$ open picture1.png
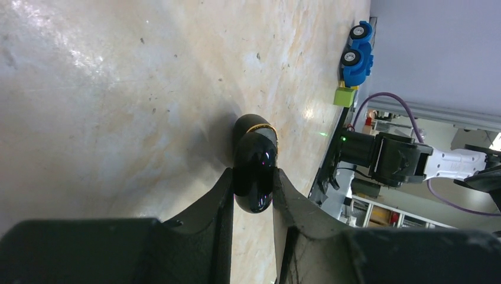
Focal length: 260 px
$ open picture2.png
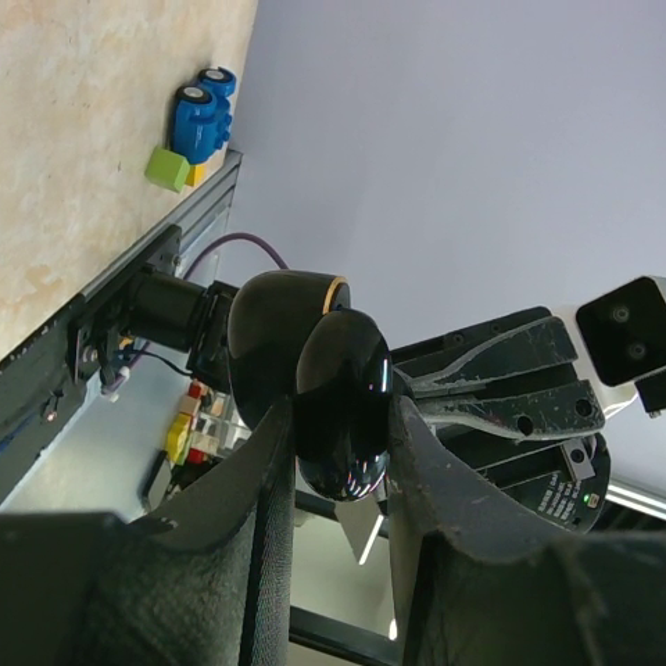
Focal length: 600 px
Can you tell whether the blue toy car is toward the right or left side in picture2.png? left
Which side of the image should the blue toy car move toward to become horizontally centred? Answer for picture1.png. left
